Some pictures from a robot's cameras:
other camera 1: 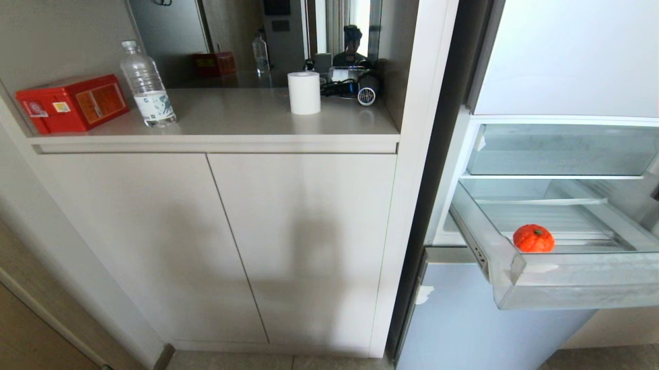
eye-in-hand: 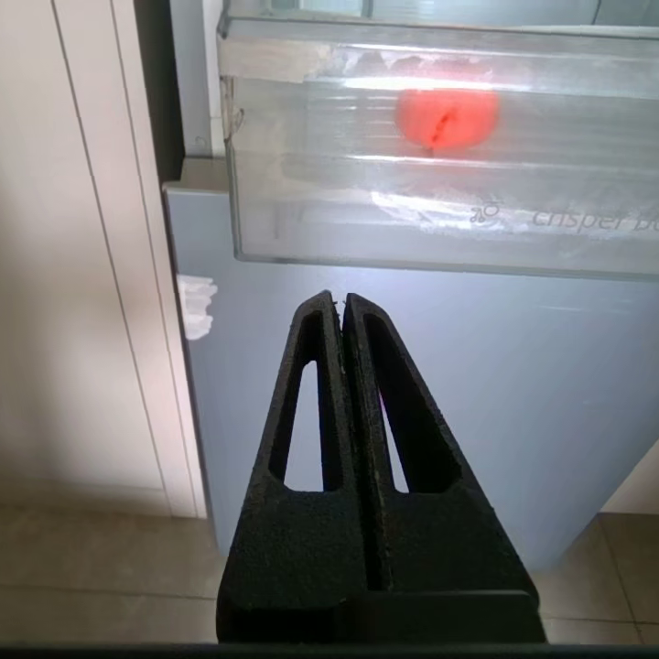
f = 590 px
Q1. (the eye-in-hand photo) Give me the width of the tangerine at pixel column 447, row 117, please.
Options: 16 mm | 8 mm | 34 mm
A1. 34 mm

